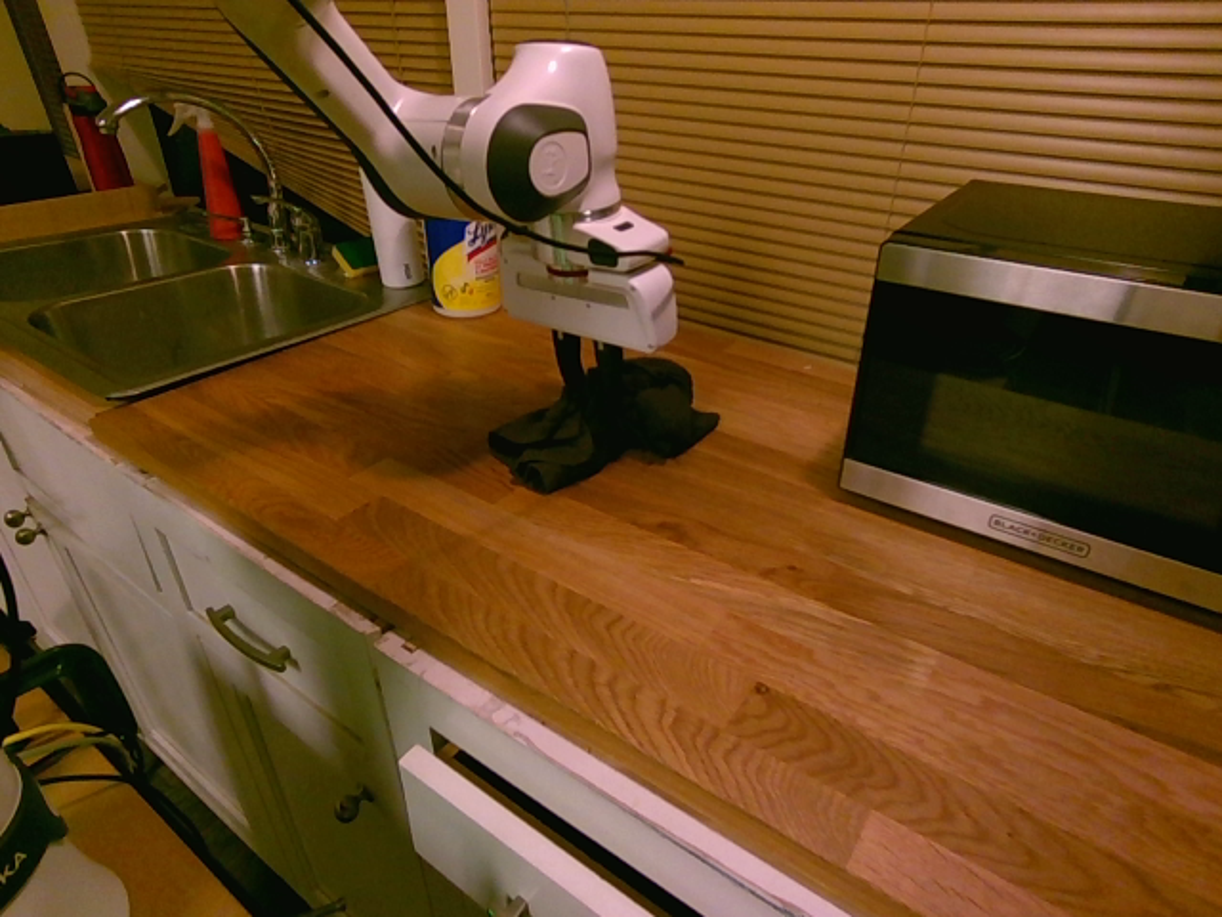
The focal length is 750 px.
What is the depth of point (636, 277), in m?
0.64
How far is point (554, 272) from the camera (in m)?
0.69
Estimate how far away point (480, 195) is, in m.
0.56
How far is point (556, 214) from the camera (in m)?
0.64
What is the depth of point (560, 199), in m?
0.58
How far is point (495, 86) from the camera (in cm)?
56.7
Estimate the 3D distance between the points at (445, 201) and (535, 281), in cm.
16.0
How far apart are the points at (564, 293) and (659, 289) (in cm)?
10.6
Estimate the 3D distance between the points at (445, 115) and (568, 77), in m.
0.10
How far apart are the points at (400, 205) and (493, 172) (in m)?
0.12
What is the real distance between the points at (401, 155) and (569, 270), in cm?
17.1
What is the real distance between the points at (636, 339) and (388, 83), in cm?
28.4
